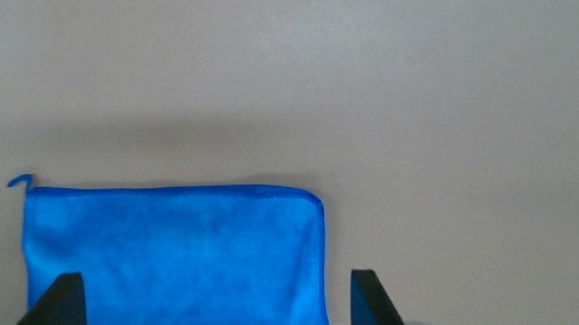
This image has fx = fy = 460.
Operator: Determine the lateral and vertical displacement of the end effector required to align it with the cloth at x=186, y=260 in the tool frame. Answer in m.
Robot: Move 0.047 m left and 0.117 m down.
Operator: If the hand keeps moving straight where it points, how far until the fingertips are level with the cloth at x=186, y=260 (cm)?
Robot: Approximately 27.4 cm.
